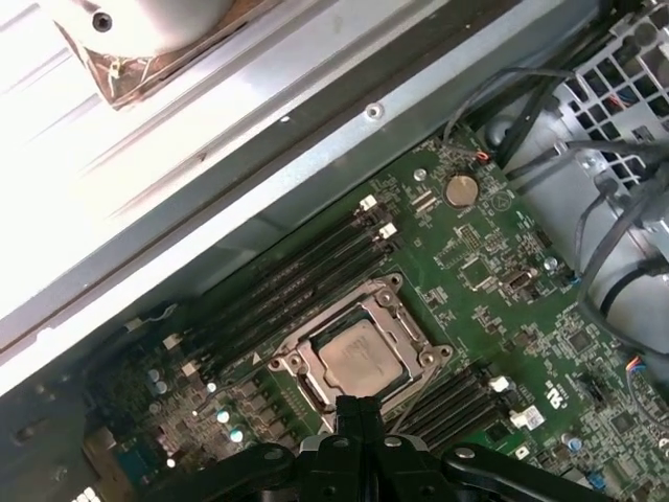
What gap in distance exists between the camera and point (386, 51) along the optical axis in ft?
0.385

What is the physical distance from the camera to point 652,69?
0.203 m

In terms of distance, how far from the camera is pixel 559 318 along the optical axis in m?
0.264

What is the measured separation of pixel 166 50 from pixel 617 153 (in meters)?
0.301

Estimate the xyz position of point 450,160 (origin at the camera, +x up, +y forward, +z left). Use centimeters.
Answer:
(6.1, 26.6, -7.6)

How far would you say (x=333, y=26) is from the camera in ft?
0.959

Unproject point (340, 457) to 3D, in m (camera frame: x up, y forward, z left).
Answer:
(-0.051, 0.105, -0.002)

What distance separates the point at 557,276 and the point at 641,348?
6.4 centimetres

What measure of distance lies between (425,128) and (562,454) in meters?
0.222

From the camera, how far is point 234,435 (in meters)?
0.259

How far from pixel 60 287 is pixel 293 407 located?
0.591 ft

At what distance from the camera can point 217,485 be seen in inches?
3.73

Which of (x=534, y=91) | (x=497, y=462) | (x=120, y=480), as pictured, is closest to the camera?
(x=497, y=462)

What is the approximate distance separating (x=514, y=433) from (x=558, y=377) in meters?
0.053

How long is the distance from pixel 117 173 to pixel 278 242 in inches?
5.20

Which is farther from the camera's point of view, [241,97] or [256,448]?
[241,97]

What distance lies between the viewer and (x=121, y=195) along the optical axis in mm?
296

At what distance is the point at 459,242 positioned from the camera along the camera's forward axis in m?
0.266

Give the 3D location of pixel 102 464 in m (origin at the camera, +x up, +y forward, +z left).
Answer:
(-0.125, 0.245, 0.137)

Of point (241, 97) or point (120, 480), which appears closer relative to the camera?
point (120, 480)

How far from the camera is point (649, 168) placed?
0.703 ft

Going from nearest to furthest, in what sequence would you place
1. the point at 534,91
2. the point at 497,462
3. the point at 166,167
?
the point at 497,462 → the point at 534,91 → the point at 166,167

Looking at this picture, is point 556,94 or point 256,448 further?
point 556,94
